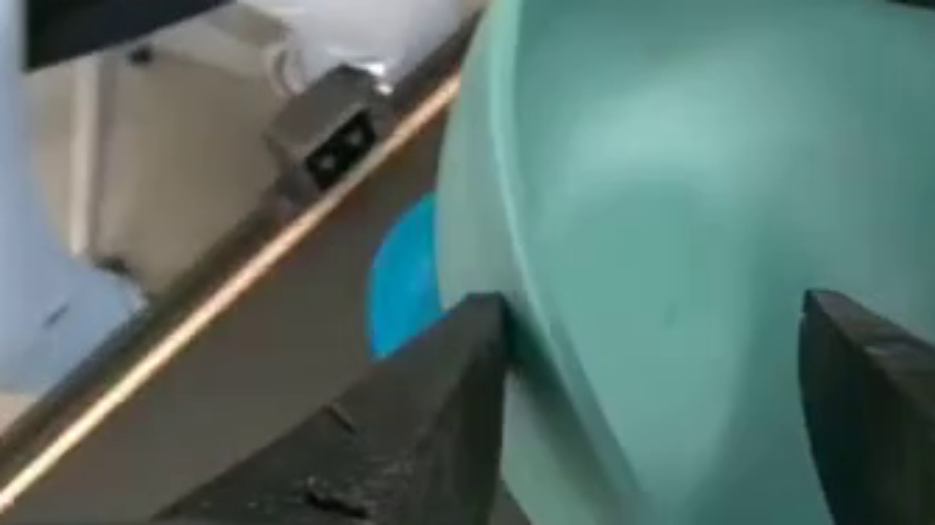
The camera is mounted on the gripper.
**Question:** How far is the teal bowl at x=741, y=138 from where the picture was taken? Reply in plain English.
**Answer:** Close to 21.2 cm.

**Question:** am i left of the teal bowl at x=741, y=138
**Answer:** yep

